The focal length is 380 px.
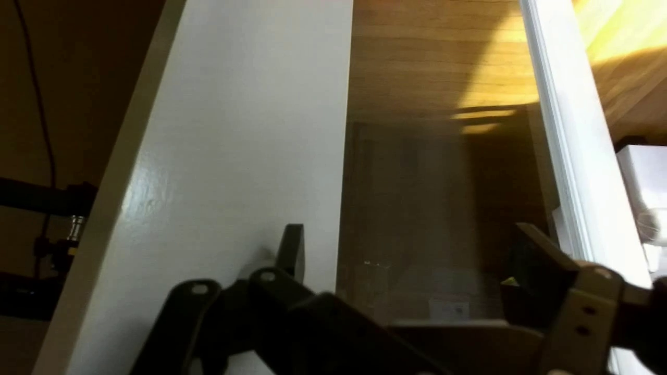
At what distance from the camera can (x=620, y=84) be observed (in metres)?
2.108

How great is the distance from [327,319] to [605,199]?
35.46 inches

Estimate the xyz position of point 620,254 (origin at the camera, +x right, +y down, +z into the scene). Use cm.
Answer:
(55.2, 12.4, 74.3)

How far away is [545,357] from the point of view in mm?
74

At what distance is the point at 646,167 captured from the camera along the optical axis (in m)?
2.455

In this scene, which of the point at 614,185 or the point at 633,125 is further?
the point at 633,125

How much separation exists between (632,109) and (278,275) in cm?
289.3

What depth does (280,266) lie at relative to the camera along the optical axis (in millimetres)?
126

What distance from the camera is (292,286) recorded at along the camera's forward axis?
4.44 inches

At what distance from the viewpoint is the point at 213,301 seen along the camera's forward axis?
0.343 ft

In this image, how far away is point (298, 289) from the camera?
110 millimetres

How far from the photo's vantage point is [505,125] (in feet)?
3.593

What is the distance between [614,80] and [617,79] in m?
0.014

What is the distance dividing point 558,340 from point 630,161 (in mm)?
3070

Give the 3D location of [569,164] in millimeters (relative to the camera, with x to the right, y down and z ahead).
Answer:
(504, -57, 826)

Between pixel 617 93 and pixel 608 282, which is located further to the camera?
pixel 617 93
